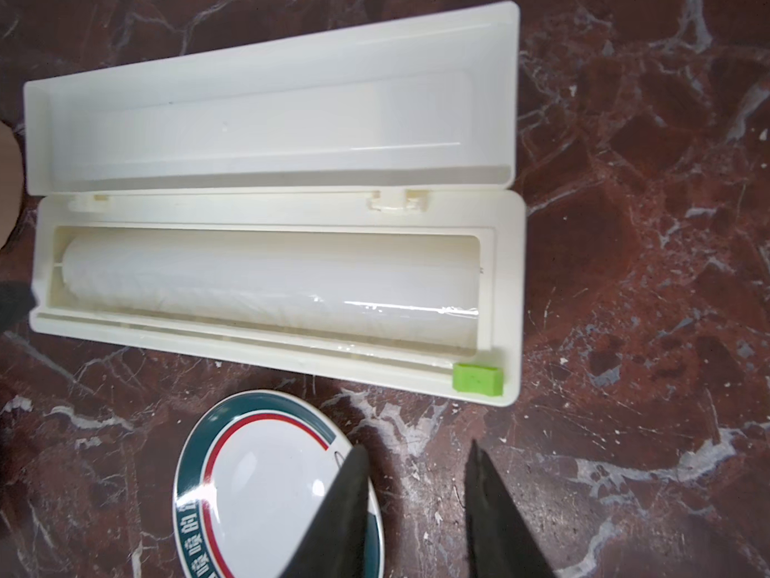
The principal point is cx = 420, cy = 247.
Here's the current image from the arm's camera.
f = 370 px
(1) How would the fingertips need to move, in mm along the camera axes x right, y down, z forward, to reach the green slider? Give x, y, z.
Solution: (25, 2, 70)
